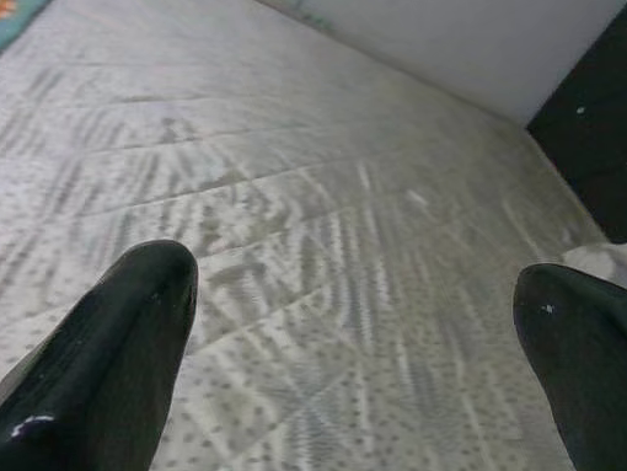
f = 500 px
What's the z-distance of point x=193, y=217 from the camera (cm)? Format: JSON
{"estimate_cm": 58}
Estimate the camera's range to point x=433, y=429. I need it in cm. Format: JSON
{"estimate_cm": 51}
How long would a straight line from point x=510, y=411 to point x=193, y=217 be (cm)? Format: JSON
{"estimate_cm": 43}
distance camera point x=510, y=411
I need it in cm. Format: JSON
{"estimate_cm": 58}
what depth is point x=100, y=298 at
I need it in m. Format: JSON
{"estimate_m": 0.08}
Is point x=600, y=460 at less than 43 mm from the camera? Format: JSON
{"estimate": false}
